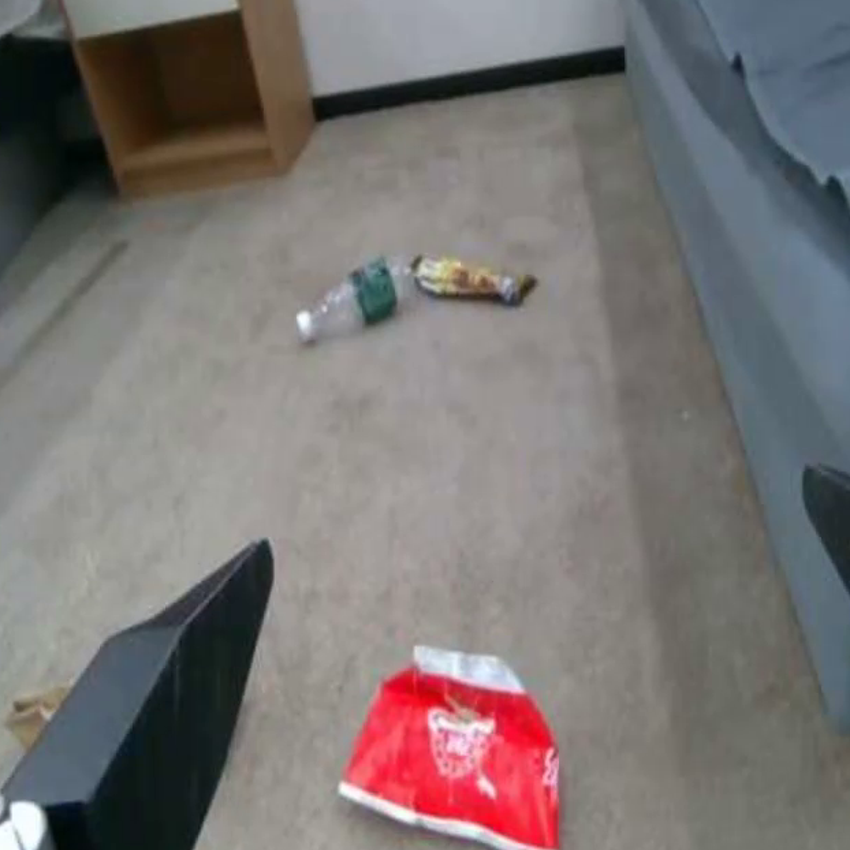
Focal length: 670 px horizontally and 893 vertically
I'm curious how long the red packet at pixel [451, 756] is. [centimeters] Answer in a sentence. It's about 15.0 centimetres long.
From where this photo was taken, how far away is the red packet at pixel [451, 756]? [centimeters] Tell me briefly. About 49.0 centimetres from the camera.
